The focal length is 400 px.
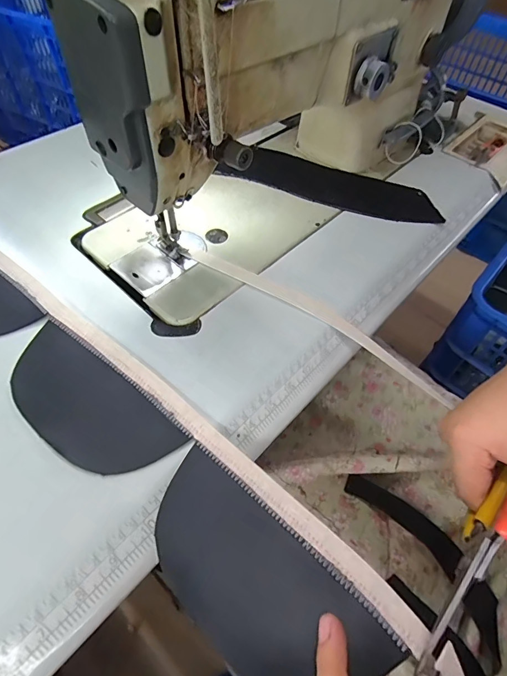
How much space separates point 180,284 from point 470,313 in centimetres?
47.9

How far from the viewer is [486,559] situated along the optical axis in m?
0.23

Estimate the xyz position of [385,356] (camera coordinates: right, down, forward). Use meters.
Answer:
(0.126, 0.017, 0.380)

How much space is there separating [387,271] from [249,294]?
0.516ft

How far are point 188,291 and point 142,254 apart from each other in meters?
0.07

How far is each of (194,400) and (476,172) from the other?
0.50 metres

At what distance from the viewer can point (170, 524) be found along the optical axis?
0.922 feet

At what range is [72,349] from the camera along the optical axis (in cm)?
35.6

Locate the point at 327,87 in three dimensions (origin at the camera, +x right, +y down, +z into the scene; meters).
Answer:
(0.074, -0.250, 0.383)

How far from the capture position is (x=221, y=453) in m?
0.30

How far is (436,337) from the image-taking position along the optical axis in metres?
1.32

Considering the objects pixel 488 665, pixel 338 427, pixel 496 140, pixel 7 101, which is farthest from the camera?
pixel 7 101

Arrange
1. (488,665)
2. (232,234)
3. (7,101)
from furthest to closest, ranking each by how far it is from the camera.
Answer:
(7,101)
(232,234)
(488,665)

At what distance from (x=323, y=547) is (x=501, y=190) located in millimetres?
548

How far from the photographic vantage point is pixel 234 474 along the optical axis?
0.29 meters

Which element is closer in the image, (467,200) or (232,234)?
(232,234)

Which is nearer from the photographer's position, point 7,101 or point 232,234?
point 232,234

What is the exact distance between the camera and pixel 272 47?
0.31 m

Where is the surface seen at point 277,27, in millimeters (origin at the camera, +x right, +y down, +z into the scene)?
(19, -241, 297)

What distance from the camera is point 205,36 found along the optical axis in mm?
236

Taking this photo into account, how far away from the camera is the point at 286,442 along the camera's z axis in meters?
0.52

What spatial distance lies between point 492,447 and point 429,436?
8.84 inches
